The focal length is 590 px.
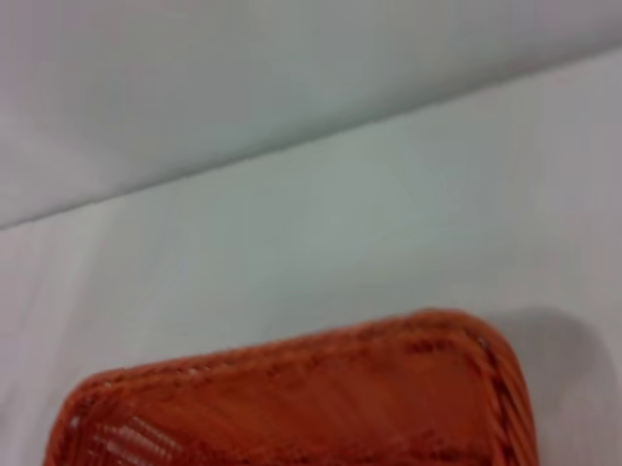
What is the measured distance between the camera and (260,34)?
0.410 m

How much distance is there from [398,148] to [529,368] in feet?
0.612

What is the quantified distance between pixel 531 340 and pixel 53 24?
37.0cm

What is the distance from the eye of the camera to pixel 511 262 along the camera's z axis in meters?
0.345

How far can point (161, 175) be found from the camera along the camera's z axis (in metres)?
0.578

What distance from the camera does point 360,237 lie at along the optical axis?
0.411 meters

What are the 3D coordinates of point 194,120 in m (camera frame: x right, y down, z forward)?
(-0.104, -0.096, 0.499)

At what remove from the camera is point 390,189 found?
0.417m

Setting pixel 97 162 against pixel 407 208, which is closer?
pixel 407 208

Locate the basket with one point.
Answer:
[300, 403]

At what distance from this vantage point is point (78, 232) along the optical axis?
0.613 meters

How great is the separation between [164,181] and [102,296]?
12.6 cm

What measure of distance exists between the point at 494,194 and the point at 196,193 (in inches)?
10.77

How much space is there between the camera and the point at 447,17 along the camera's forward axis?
1.288ft

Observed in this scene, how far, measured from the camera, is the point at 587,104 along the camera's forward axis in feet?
1.218

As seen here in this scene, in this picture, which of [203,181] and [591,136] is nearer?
[591,136]

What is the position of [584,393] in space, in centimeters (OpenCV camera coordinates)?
(13.2, 7.9, 29.4)
